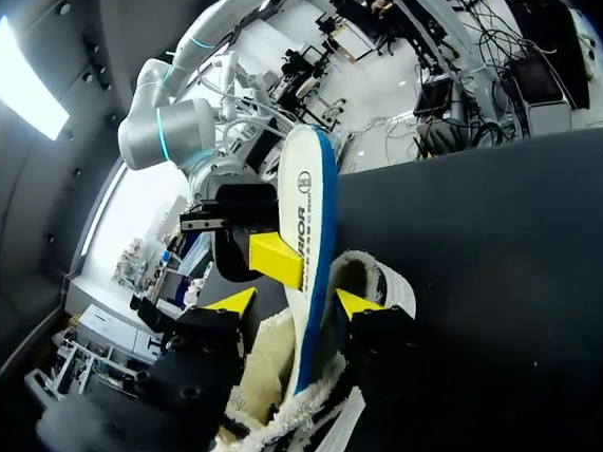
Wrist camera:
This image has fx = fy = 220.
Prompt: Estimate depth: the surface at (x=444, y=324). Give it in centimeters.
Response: 12.0 cm

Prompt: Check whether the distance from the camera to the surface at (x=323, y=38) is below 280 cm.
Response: No

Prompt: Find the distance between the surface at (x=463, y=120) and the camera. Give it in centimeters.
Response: 69.6 cm

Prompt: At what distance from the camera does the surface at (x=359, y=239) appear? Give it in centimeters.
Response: 22.8 cm

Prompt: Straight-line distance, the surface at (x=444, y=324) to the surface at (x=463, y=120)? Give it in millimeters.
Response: 977 mm

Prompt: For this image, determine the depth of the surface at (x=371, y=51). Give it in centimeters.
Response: 271.4 cm

